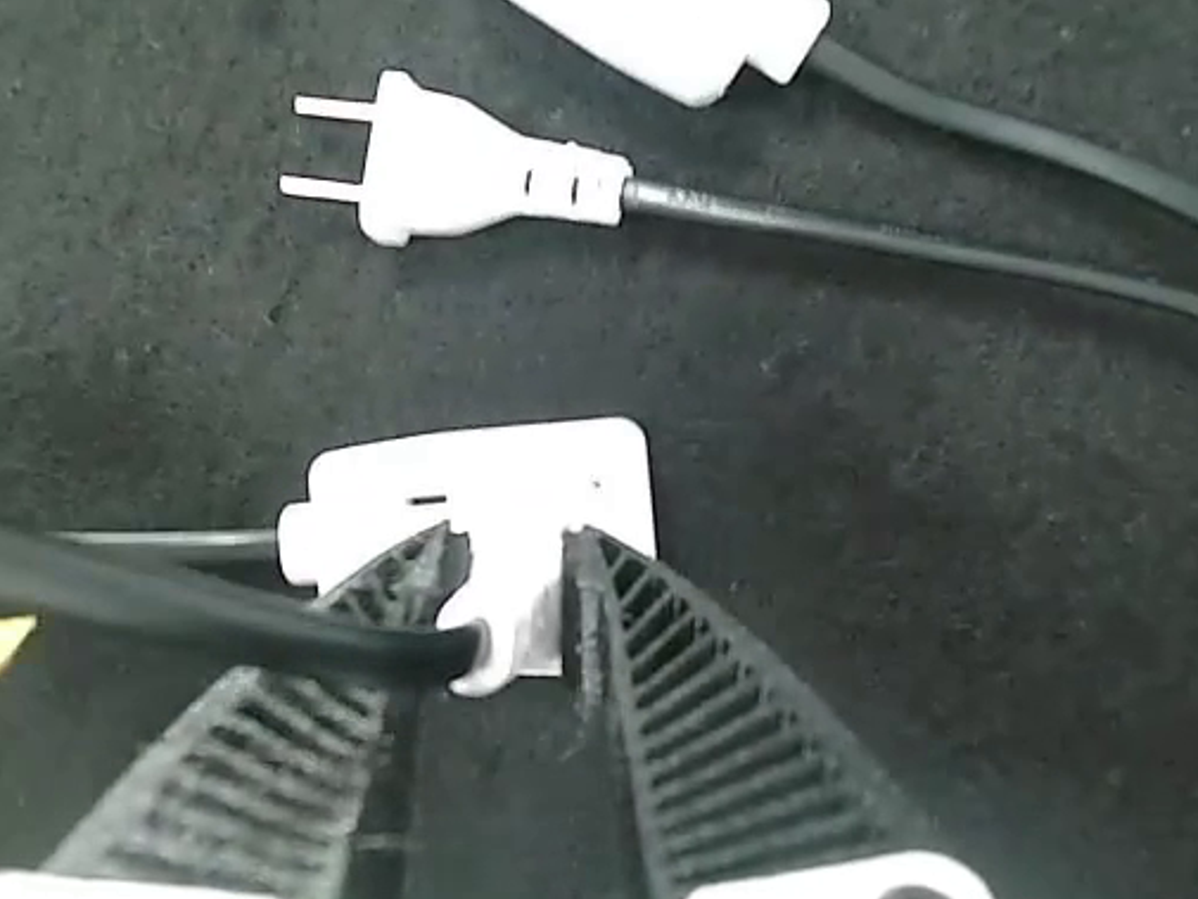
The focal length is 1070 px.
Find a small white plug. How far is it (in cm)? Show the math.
Position in the image: (447, 169)
Opposite edges: (428, 236), (477, 108)
Size in pixels = sqrt((477 - 428)^2 + (236 - 108)^2) = 137 px
Real size: about 2.0 cm
Depth = focal length * real size / size in pixels = 1070 * 2.0 / 137 = 15.6 cm
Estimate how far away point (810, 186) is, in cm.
15.8
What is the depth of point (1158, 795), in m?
0.151
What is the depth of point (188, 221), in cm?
16.8
